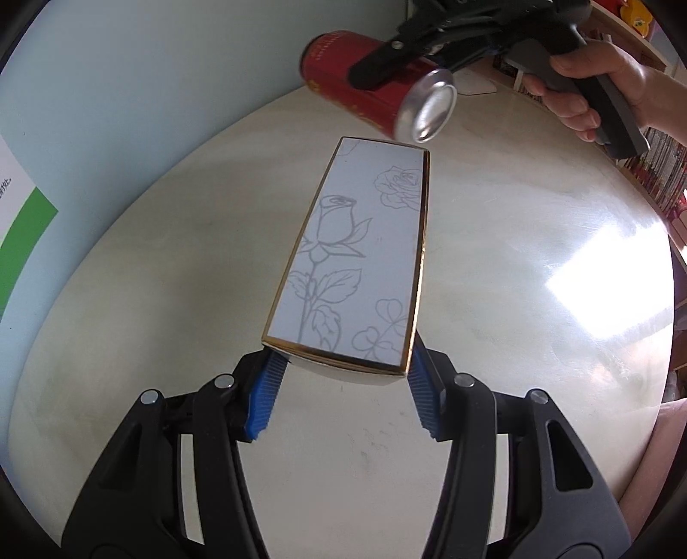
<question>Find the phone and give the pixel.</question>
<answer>This photo doesn't show any phone.</answer>
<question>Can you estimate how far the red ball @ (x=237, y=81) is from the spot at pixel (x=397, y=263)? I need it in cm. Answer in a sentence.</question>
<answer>No red ball in view, so I can't say.</answer>
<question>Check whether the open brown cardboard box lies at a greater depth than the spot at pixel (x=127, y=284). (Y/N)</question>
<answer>I can't answer that: there isn't an open brown cardboard box in the photo.</answer>
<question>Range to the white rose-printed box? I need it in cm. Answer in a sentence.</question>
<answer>It's about 9.2 centimeters away.</answer>
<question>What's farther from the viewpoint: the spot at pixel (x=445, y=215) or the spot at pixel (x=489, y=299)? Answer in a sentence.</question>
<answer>My answer is the spot at pixel (x=445, y=215).</answer>
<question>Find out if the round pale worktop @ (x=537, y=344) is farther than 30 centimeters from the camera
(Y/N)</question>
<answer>N</answer>
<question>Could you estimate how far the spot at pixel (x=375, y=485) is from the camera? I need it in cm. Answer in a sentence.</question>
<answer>It's roughly 13.7 centimeters from the lens.</answer>
